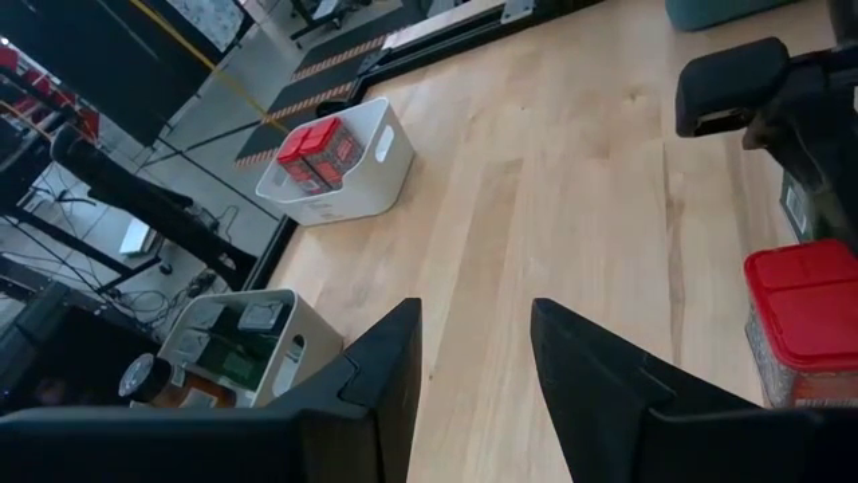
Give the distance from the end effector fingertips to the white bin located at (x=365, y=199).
About 44.6 centimeters.
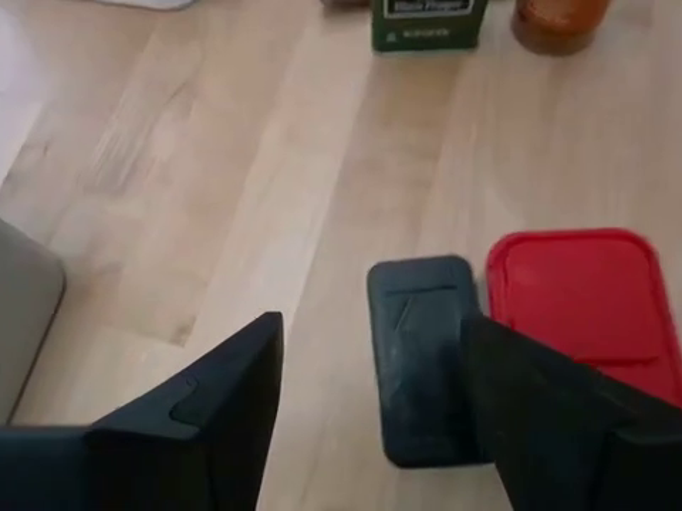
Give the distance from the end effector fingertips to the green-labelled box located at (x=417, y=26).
About 19.5 centimeters.
